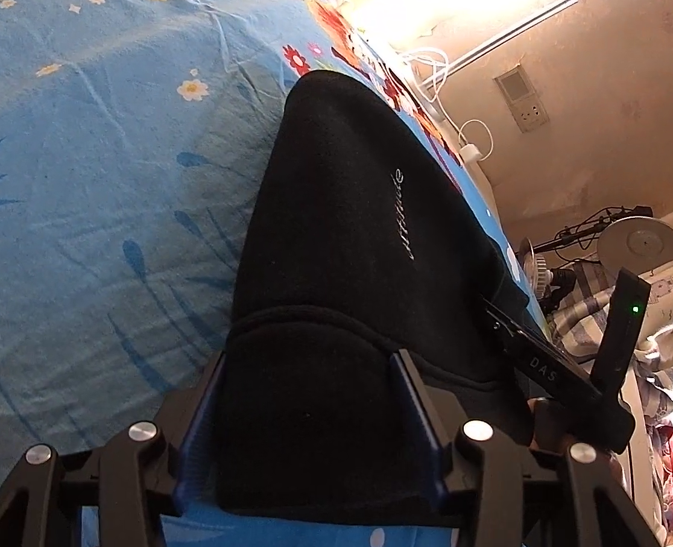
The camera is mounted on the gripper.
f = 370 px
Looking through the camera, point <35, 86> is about 9.6 centimeters away.
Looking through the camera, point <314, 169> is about 14.6 centimeters away.
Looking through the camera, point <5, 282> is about 7.5 centimeters away.
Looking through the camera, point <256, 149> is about 18.1 centimeters away.
